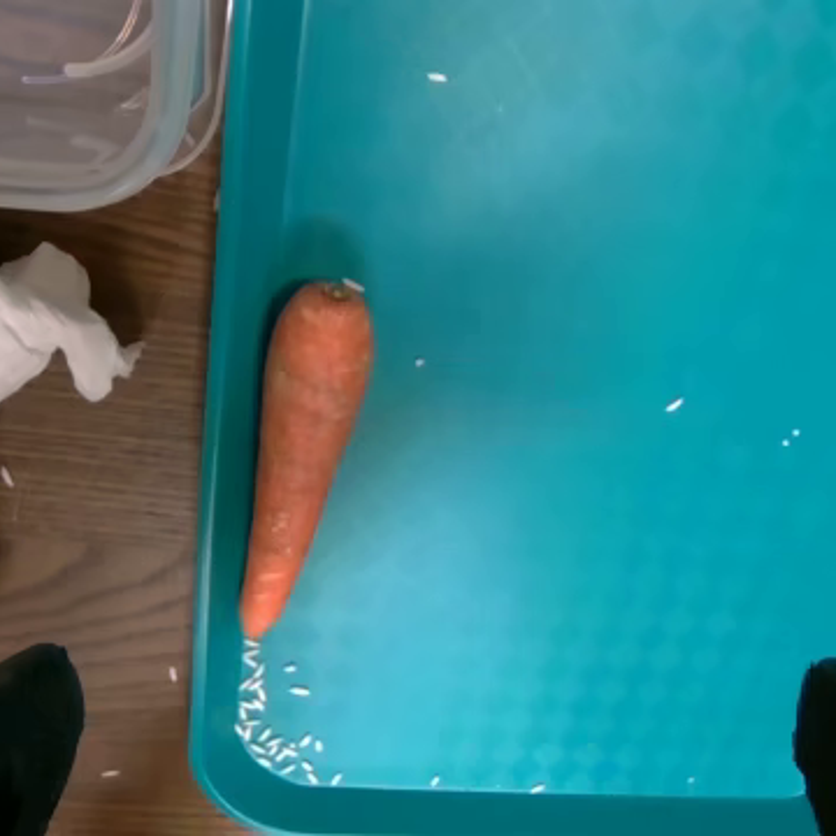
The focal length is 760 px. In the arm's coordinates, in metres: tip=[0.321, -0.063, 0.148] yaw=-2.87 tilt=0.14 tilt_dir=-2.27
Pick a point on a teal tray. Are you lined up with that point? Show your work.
Teal tray: at (704, 219)
Where the gripper would land: (381, 347)
Gap right in the picture: about 0.099 m
Gap up in the picture: about 0.039 m
Picture right, in the arm's axes = (cos(yaw), sin(yaw)) = (cos(-2.87), sin(-2.87)) = (-0.963, -0.268)
Picture up, in the arm's axes = (-sin(yaw), cos(yaw)) = (0.268, -0.963)
Move = gap right * picture right + gap up * picture up = 0.099 * (-0.963, -0.268) + 0.039 * (0.268, -0.963) = (-0.085, -0.064) m
New position = tip + move = (0.321, -0.063) + (-0.085, -0.064) = (0.236, -0.127) m
Length of the move = sqrt((-0.085)^2 + (-0.064)^2) = 0.106 m
Lined up (within 0.02 m)? 0.106 >= 0.02, so no
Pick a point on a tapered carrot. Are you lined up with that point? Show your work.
Tapered carrot: at (316, 368)
Where the gripper would land: (381, 347)
Gap right in the picture: about -0.019 m
Gap up in the picture: about 0.002 m
Picture right, in the arm's axes = (cos(yaw), sin(yaw)) = (cos(-2.87), sin(-2.87)) = (-0.963, -0.268)
Picture up, in the arm's axes = (-sin(yaw), cos(yaw)) = (0.268, -0.963)
Move = gap right * picture right + gap up * picture up = -0.019 * (-0.963, -0.268) + 0.002 * (0.268, -0.963) = (0.019, 0.003) m
New position = tip + move = (0.321, -0.063) + (0.019, 0.003) = (0.340, -0.060) m
Length of the move = sqrt(0.019^2 + 0.003^2) = 0.019 m
Lined up (within 0.02 m)? 0.019 < 0.02, so yes
